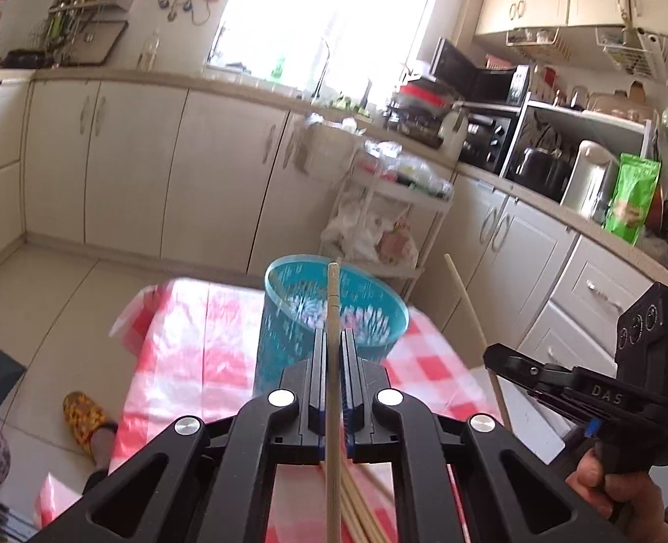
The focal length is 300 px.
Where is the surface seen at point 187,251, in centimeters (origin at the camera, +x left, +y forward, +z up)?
(58.5, 111.0, 7.7)

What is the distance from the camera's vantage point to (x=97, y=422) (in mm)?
432

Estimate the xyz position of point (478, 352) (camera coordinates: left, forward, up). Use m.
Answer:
(-0.521, 0.973, -0.293)

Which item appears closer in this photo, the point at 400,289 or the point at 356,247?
the point at 356,247

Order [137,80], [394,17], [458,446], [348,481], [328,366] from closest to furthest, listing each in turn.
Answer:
[458,446] < [328,366] < [348,481] < [137,80] < [394,17]

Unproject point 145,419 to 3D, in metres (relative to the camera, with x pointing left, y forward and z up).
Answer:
(0.183, 0.228, -0.147)

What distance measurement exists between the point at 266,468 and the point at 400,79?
1.889 metres

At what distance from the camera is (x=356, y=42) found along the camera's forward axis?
1349 millimetres

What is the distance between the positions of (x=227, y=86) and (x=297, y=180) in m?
0.436

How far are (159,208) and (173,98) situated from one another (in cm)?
41.5

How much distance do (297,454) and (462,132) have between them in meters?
1.508

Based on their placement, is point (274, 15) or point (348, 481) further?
point (274, 15)

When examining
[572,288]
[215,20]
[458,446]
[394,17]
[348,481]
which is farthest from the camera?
[394,17]

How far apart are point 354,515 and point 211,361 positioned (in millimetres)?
240

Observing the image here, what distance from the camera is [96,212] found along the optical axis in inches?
35.74

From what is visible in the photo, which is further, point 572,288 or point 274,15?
point 274,15

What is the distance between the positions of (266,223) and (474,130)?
3.728 ft

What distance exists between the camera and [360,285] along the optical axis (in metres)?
0.321

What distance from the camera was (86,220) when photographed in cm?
90.4

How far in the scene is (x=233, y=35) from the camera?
116.5 cm

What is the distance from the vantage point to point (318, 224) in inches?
46.01

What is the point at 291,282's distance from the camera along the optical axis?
0.987 ft

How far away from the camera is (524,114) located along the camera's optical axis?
1.013 metres
